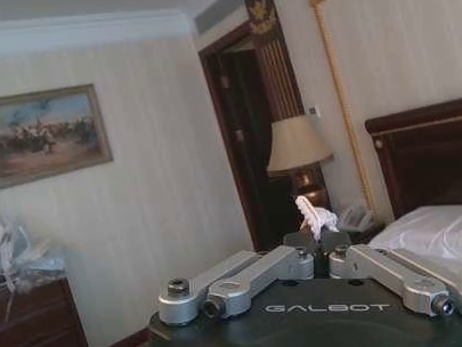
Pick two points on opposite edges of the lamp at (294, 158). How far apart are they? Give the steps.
True size ≈ 31.7 cm
Endpoints: (271, 157), (321, 161)
Apparent size = sqrt((321 - 271)^2 + (161 - 157)^2) = 50 px
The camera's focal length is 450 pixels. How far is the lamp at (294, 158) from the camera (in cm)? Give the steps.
Depth = focal length * true size / apparent size = 450 * 31.7 / 50 = 285.3 cm
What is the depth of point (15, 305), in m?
2.50
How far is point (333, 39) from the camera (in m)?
2.71
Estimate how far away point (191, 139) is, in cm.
381.5
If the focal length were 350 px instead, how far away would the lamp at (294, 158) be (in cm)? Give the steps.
Depth = focal length * true size / apparent size = 350 * 31.7 / 50 = 221.9 cm
